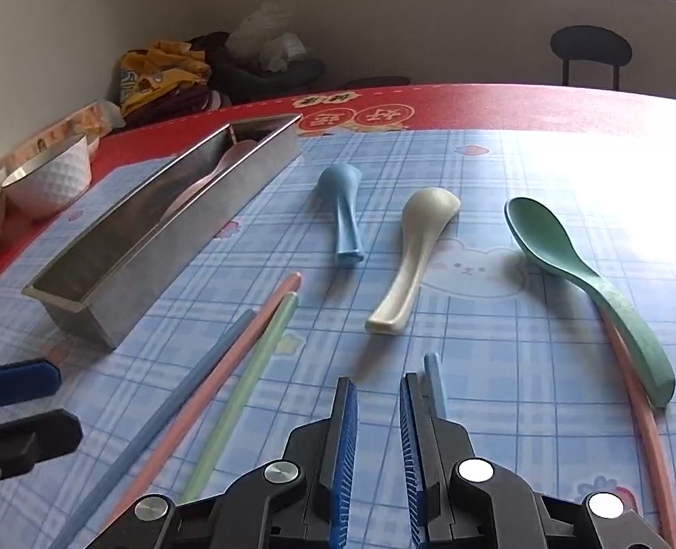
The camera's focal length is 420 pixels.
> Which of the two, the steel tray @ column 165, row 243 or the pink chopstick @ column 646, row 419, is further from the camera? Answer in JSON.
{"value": "steel tray"}
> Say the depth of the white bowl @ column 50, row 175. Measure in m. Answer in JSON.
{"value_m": 0.439}
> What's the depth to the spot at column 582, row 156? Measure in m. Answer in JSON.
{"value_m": 0.315}
